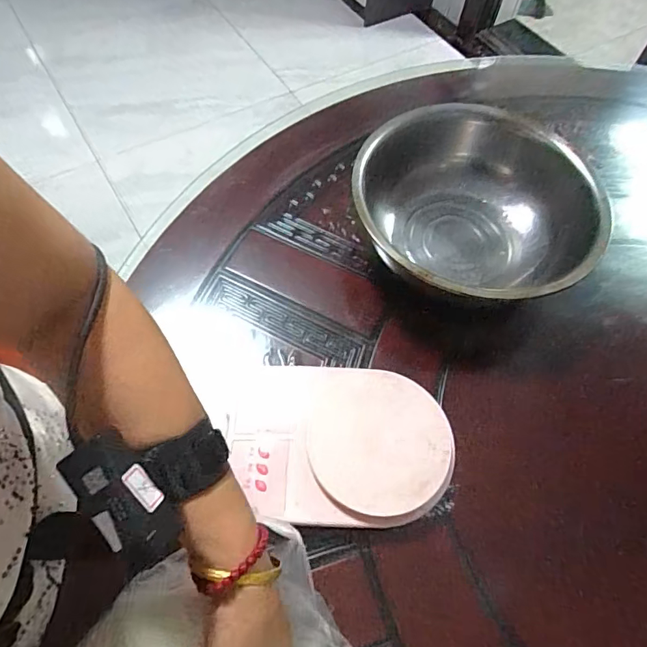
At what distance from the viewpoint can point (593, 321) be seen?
1.880 ft

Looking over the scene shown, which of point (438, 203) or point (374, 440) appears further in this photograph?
point (438, 203)

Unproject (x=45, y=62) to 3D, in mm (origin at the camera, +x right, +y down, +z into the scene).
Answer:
(-1232, -1157, 2091)

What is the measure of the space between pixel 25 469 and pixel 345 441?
25.8 centimetres

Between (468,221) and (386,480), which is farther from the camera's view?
(468,221)

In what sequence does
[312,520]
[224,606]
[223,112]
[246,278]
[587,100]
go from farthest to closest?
[223,112] → [587,100] → [246,278] → [312,520] → [224,606]

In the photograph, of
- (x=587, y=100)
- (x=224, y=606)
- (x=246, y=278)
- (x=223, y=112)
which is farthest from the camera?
(x=223, y=112)

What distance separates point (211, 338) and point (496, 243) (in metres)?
0.370

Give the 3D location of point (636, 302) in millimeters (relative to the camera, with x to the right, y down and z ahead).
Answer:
(395, -26, 595)

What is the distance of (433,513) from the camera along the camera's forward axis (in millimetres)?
454

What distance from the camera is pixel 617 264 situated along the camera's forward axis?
0.616 m

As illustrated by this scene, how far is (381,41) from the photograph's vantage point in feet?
7.008

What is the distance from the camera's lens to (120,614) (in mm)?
312

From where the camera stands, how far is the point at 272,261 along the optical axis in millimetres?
614

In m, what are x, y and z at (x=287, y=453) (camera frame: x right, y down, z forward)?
(-0.035, 0.125, 0.453)

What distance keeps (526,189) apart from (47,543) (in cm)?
61.8

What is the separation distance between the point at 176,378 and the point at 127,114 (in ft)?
6.172

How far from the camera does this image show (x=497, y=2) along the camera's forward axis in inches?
93.18

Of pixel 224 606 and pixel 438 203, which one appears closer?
pixel 224 606

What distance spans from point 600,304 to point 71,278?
1.890ft

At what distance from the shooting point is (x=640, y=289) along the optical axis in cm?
60.7

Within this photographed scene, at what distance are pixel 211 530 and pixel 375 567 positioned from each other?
0.723 feet

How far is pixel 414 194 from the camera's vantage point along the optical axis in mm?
632
